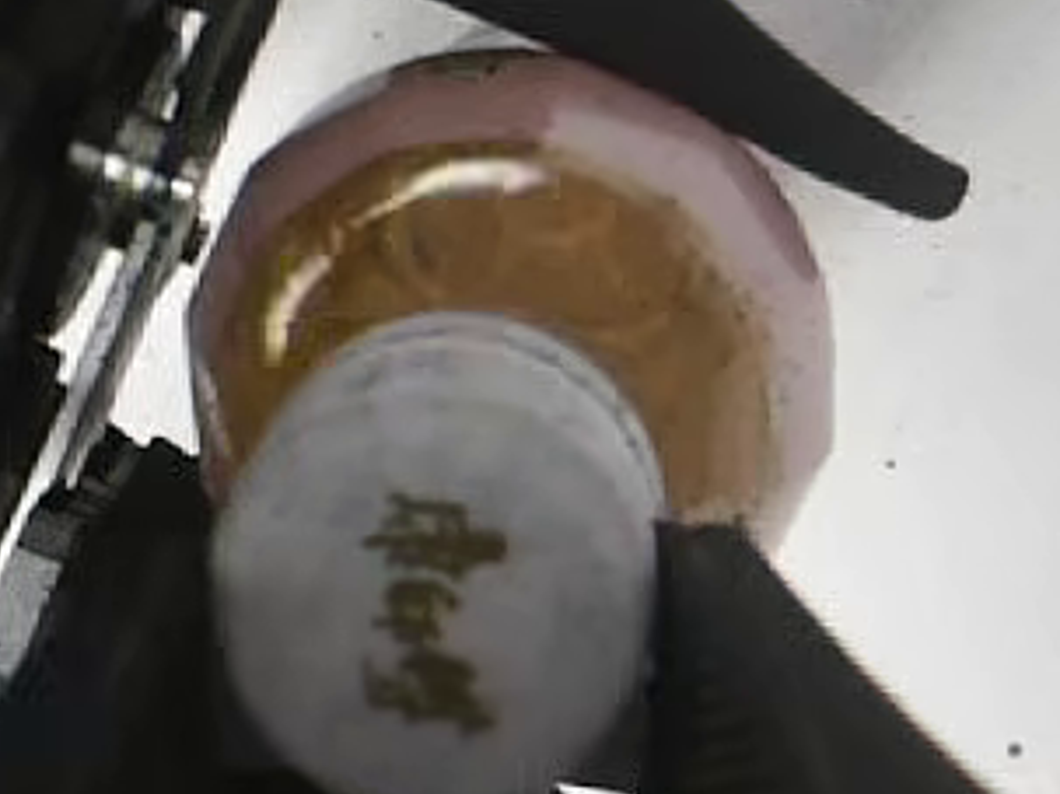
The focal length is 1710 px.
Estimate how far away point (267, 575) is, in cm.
11.0
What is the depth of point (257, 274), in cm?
15.1
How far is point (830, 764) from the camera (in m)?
0.086
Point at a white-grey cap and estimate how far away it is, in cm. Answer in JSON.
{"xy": [435, 557], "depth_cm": 10.8}
